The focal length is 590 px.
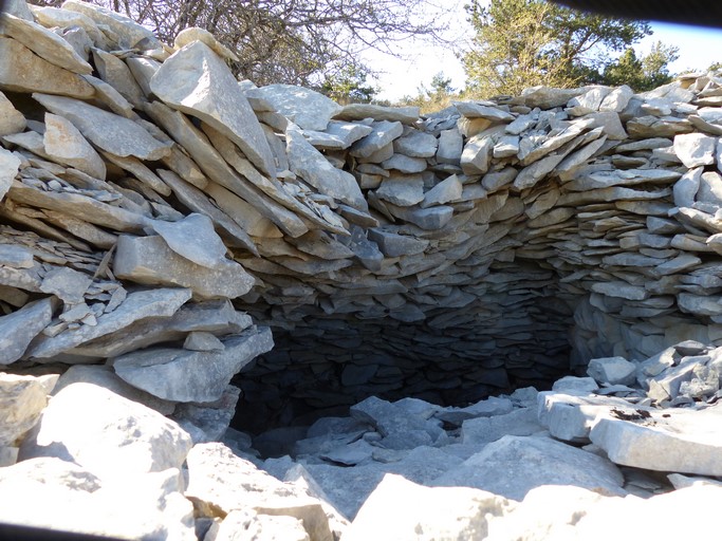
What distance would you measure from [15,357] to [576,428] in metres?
3.20

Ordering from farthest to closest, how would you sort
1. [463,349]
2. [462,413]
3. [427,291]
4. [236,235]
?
[463,349] > [427,291] > [462,413] > [236,235]

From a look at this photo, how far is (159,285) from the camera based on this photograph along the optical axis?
3.93 metres

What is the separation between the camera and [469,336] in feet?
29.5

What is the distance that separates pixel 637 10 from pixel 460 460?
10.9 ft

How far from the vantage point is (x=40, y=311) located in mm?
3406

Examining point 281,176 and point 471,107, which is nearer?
point 281,176

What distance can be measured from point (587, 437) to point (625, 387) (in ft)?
4.97

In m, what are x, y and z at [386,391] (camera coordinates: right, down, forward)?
(0.41, 1.96, 9.60)

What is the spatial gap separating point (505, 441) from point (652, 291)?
4.30m

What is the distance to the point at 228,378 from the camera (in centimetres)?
416

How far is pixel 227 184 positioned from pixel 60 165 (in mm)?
1210

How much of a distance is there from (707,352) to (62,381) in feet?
16.6

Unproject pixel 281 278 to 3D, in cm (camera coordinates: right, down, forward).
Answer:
(-80, 8, 598)

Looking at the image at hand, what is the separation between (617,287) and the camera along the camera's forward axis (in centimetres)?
714

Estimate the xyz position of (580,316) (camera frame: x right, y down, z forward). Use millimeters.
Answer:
(3055, 639, 8250)

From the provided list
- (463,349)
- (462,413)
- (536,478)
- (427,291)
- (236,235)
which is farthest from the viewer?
(463,349)

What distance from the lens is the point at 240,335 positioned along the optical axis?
445 cm

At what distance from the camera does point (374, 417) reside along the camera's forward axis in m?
6.04

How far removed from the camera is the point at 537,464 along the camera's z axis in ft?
10.3

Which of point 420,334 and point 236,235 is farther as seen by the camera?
point 420,334

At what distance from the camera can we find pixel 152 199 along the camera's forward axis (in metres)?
4.34

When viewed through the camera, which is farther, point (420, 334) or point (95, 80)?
point (420, 334)
